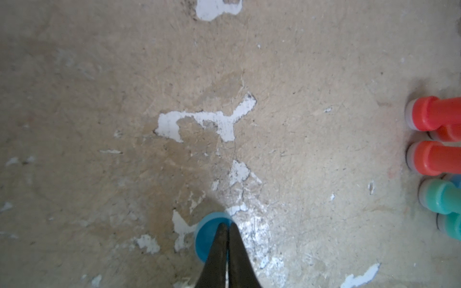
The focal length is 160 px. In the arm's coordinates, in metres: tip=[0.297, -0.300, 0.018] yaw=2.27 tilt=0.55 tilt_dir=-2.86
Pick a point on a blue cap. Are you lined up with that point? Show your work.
Blue cap: at (203, 241)
Where the gripper would land: (226, 228)
Gap right in the picture ~ -0.015 m
Gap up in the picture ~ -0.001 m
Picture right, in the arm's axes = (cos(yaw), sin(yaw)) = (cos(2.27), sin(2.27)) = (-0.644, 0.765)
Picture up, in the arm's axes = (-sin(yaw), cos(yaw)) = (-0.765, -0.644)
Move = gap right * picture right + gap up * picture up = -0.015 * (-0.644, 0.765) + (-0.001) * (-0.765, -0.644) = (0.010, -0.011) m
New position = tip + move = (0.297, -0.300) + (0.010, -0.011) = (0.307, -0.311) m
Length of the move = sqrt(0.010**2 + (-0.011)**2) = 0.015 m
Lined up (within 0.02 m)? 0.015 < 0.02, so yes
